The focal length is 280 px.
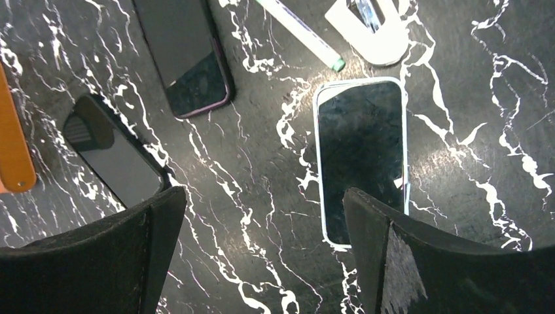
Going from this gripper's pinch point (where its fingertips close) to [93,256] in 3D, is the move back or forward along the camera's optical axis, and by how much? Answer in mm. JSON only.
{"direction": "back", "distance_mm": 75}

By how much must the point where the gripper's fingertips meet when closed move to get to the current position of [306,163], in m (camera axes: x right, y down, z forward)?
(0.035, -0.014, 0.126)

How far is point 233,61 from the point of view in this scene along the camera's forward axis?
27.5 centimetres

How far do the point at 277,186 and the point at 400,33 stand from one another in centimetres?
17.1

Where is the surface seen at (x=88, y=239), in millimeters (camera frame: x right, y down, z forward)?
(-52, 22, 77)

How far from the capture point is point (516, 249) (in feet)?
0.77

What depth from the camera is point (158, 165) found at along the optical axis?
32.6cm

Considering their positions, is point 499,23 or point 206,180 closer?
point 499,23

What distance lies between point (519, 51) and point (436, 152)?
91mm

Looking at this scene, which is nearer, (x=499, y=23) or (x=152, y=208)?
(x=152, y=208)

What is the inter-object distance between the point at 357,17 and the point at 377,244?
18.1cm

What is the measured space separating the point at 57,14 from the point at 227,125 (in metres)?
0.25

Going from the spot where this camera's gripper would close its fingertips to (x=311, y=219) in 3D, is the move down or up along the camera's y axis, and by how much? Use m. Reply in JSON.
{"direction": "down", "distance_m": 0.042}

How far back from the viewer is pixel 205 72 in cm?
27.8

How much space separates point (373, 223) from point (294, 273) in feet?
0.73

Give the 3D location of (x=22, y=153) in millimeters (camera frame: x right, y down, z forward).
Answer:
(-355, -9, 389)

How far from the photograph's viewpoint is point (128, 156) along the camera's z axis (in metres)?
0.33

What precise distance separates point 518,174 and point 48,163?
539 millimetres

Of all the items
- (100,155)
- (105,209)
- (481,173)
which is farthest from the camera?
(105,209)

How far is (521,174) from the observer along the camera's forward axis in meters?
0.22

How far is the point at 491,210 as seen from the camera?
0.23 metres

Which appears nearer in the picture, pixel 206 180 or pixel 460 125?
pixel 460 125

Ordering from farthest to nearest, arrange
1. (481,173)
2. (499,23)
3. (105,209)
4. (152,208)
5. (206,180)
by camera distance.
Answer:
(105,209) → (206,180) → (481,173) → (499,23) → (152,208)

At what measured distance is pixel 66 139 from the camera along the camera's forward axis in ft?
1.22

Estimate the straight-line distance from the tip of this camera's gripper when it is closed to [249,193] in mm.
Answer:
155

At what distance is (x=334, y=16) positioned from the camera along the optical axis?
0.728ft

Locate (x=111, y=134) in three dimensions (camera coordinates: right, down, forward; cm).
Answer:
(-19.5, -3.0, 33.0)
